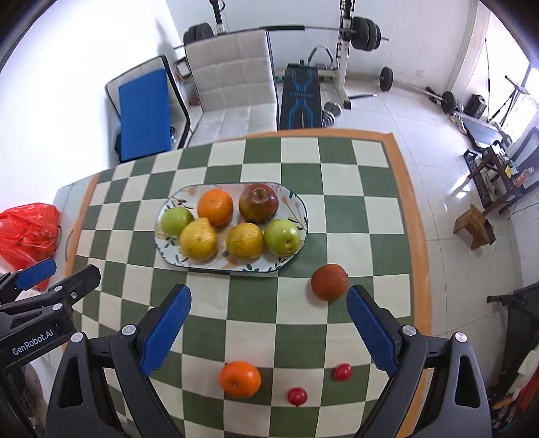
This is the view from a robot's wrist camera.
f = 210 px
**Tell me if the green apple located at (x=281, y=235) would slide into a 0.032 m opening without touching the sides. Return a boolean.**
false

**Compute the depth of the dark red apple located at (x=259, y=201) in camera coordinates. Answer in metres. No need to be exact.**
0.31

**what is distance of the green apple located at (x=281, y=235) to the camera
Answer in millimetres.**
291

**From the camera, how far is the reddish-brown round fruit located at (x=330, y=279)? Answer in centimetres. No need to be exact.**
27

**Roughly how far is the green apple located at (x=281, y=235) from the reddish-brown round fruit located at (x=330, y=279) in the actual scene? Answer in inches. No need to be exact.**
4

